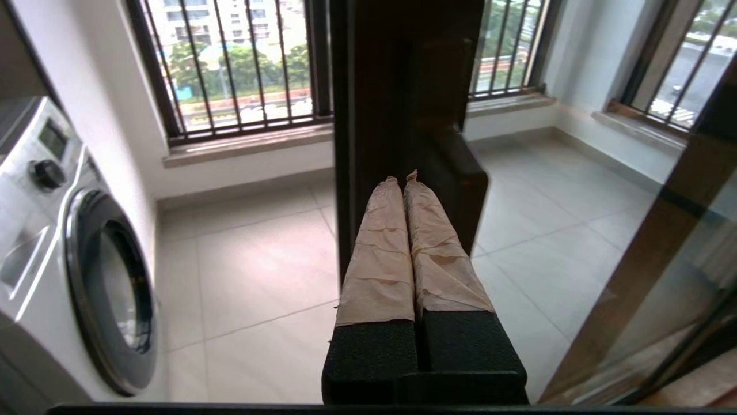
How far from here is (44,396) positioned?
53.8cm
